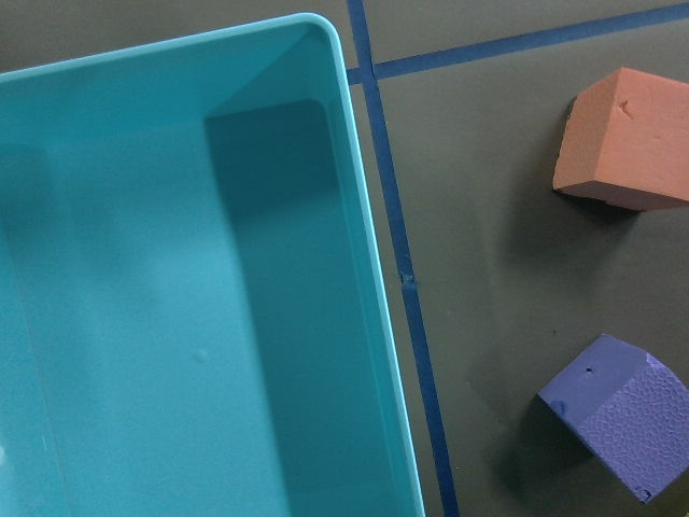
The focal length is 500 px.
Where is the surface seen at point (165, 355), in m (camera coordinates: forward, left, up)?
(0.331, 0.119, -0.063)

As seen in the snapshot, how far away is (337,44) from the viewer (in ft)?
0.722

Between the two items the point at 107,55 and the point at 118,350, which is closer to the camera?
the point at 107,55

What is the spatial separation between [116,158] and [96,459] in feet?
0.659

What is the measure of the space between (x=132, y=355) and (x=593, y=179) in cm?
30.1

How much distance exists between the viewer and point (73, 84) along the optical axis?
0.773ft

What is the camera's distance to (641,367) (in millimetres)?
277

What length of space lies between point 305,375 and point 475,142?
0.188m

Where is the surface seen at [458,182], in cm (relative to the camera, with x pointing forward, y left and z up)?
(32.4, -7.3, 5.1)

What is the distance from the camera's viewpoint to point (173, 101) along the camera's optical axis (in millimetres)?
284

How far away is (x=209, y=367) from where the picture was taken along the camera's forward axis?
13.06 inches

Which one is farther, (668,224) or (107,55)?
(668,224)

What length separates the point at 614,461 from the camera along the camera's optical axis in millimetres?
279

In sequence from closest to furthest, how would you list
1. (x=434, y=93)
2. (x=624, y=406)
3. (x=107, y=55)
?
(x=107, y=55), (x=624, y=406), (x=434, y=93)

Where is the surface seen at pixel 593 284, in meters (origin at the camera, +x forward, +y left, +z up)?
(0.327, -0.163, -0.015)

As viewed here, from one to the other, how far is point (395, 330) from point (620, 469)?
14.9 cm

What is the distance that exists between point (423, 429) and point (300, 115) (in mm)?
221

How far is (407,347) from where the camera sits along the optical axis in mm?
332

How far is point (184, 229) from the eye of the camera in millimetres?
325

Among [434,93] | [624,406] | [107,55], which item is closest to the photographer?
[107,55]

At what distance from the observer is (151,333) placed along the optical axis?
0.330 m

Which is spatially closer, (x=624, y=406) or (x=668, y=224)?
(x=624, y=406)

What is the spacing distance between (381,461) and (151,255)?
204mm
